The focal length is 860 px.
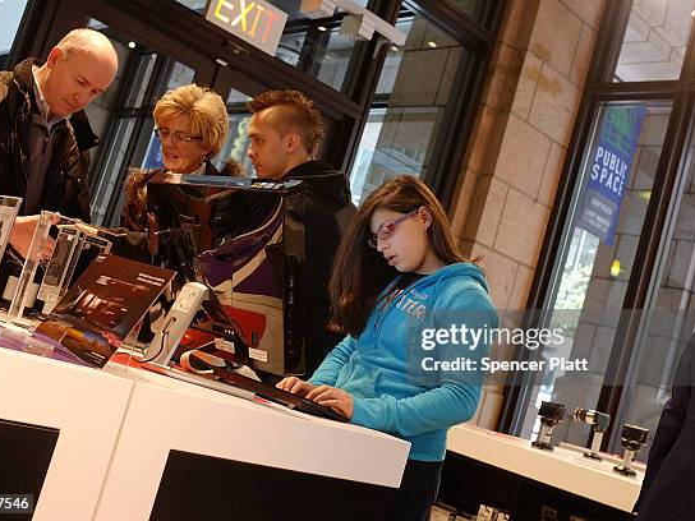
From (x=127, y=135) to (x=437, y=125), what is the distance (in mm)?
2161

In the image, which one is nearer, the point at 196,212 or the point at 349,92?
the point at 196,212

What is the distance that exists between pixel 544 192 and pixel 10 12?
328 centimetres

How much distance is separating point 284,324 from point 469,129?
158 inches

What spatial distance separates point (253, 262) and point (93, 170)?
8.08 feet

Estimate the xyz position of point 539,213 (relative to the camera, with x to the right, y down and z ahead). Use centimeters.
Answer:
(119, -29, 534)

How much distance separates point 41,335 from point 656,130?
15.4 ft

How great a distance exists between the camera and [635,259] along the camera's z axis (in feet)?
16.4

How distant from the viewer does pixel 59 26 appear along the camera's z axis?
3.47m

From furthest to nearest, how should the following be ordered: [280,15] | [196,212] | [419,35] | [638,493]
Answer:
[419,35], [280,15], [638,493], [196,212]

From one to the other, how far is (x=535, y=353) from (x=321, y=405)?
264cm

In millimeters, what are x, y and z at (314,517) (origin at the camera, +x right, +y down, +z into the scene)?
(-45, 357, 1189)

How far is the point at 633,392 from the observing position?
4.93 metres

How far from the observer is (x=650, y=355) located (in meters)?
4.84

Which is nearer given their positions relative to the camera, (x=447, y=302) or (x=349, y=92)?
(x=447, y=302)

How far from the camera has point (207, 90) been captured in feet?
8.31

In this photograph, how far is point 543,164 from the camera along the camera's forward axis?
532 cm

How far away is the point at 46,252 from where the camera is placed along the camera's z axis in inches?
61.0

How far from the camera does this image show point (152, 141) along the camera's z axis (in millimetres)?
3745

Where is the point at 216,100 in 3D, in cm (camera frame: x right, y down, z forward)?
(-37, -46, 244)

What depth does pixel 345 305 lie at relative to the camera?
5.93 feet

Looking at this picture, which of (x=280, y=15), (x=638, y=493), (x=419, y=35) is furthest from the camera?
(x=419, y=35)

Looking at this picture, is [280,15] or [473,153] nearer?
[280,15]
